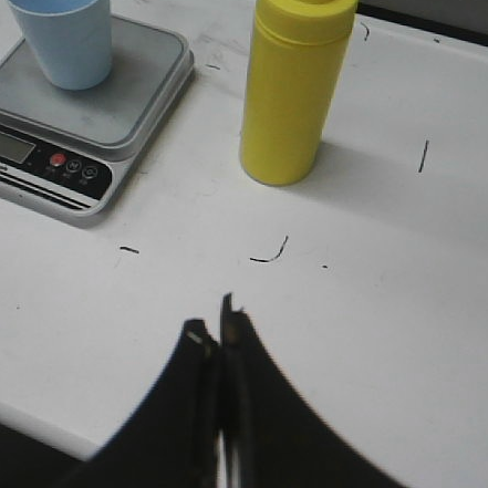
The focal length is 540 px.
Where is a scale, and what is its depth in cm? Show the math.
Location: (42, 145)
Opposite edges: (0, 63), (142, 153)
Span in the image = √((142 - 0)² + (153 - 63)²) = 168 px
Physical span ≈ 14.8 cm
Distance from the camera = focal length × physical span / span in the image = 540 × 14.8 / 168 = 47.6 cm
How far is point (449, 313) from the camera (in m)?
0.386
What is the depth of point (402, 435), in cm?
33.9
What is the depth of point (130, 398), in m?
0.350
